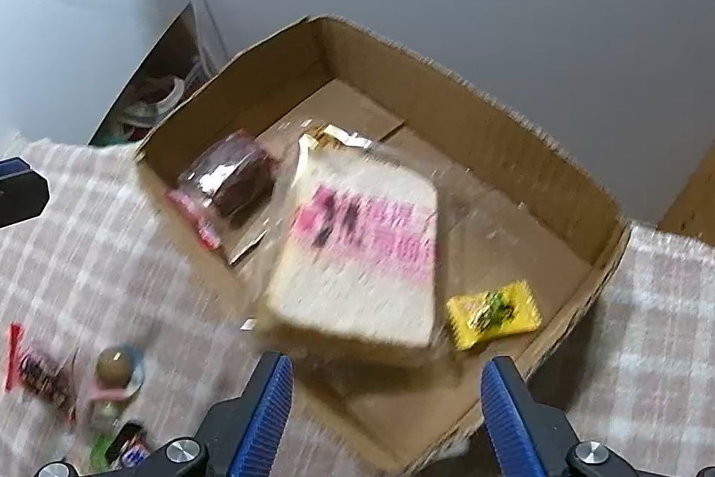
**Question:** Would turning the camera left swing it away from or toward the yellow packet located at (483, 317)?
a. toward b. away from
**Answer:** b. away from

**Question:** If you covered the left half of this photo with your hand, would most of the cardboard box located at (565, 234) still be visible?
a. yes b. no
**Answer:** a. yes

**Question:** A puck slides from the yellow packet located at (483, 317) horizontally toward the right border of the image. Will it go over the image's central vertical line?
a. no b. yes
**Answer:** a. no

